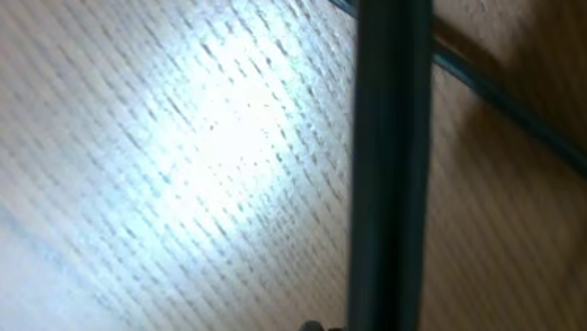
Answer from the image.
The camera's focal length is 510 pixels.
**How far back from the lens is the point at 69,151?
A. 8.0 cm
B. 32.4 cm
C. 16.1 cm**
C

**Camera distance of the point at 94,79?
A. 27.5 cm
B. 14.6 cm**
B

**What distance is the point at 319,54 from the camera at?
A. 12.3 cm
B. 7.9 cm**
A

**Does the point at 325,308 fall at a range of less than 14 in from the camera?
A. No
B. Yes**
B

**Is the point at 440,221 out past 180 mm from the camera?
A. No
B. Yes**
A

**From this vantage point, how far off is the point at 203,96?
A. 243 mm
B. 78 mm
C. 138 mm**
C

